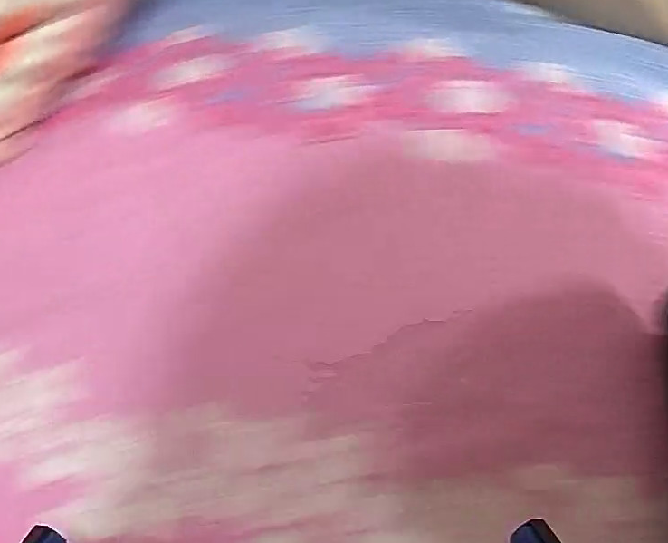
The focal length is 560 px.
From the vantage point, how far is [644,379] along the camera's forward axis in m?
0.212

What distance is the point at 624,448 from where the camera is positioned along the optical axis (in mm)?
194

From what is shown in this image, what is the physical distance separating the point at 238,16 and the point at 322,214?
0.220 meters

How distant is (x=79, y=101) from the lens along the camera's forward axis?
0.345 m

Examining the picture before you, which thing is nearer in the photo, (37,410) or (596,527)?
(596,527)

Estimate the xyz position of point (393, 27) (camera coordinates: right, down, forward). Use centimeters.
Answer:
(4.4, -17.7, 37.6)

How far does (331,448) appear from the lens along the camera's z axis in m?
0.197

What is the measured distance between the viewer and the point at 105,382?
8.52 inches

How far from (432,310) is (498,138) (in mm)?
127

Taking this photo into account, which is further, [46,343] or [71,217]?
[71,217]

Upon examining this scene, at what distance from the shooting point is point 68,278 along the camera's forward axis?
0.826 feet

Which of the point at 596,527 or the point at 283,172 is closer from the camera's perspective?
the point at 596,527

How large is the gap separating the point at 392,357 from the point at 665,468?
12.3 centimetres

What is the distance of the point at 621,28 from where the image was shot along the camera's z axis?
0.384 m

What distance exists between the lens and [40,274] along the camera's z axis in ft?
0.836

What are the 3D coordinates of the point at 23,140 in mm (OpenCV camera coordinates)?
(-200, -94, 323)

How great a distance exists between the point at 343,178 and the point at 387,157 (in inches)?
1.12

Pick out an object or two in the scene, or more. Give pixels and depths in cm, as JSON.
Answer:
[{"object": "bedspread", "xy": [252, 276], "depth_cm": 24.6}]
